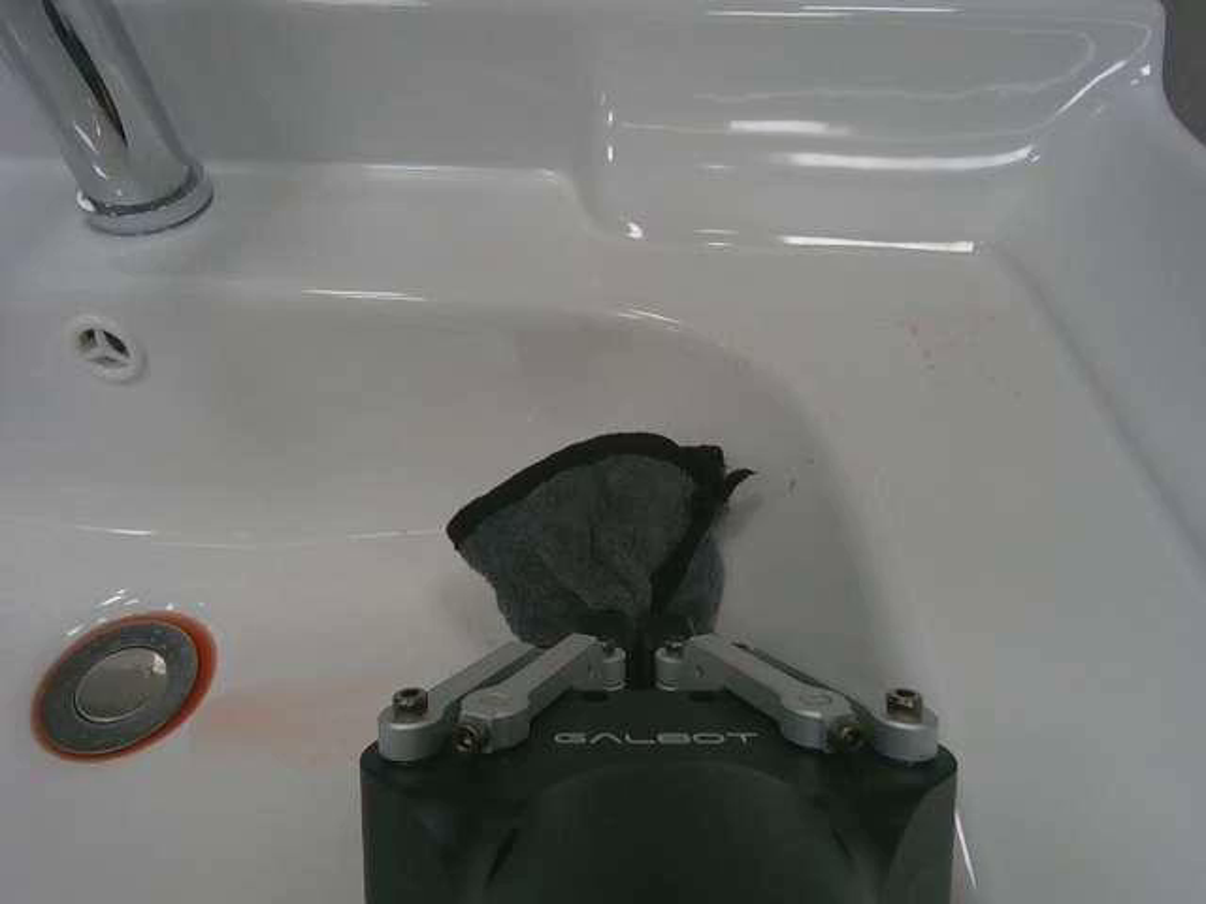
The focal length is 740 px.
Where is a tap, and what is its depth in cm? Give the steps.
Pixel: (68, 48)
Edges: (55, 131), (150, 81)
Size in pixels = sqrt((150 - 55)**2 + (131 - 81)**2) = 107 px
Real size ~ 3.9 cm
Depth = focal length * real size / size in pixels = 740 * 3.9 / 107 = 27.0 cm
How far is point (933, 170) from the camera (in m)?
0.311
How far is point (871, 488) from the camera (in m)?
0.232
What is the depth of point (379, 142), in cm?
32.9
